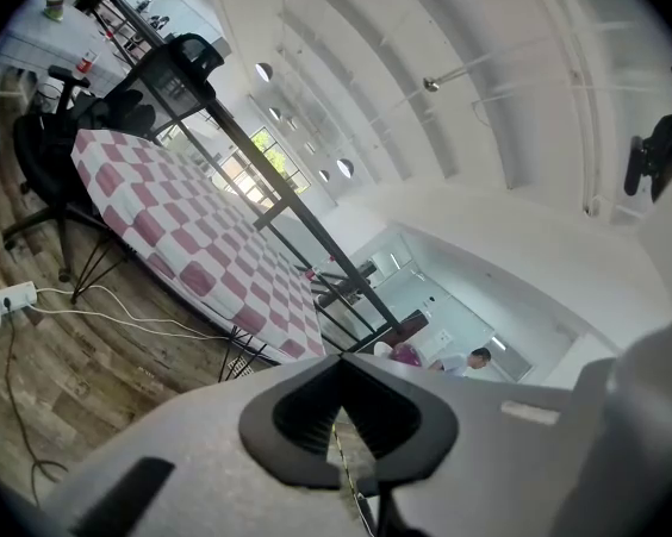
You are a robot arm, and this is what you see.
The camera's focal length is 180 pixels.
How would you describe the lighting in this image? The room is brightly lit, with daylight visible through a window.
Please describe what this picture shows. A tilted wide-angle view from a gripper shows a room with a table covered by a checkered cloth, a black office chair beside it, a wooden-look floor with white cables, and a person in the background near glass panels.
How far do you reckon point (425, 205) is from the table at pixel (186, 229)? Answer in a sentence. The distance is about 372 centimetres.
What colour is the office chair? Black
